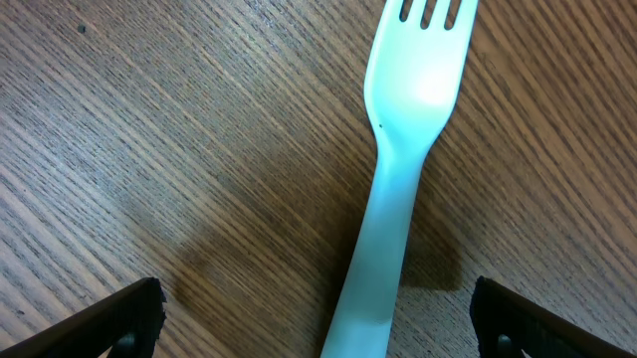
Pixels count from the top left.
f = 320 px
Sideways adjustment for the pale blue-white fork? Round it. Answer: right: 1 in
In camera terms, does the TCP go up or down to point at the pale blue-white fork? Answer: up
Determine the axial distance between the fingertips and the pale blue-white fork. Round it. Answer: 1 in
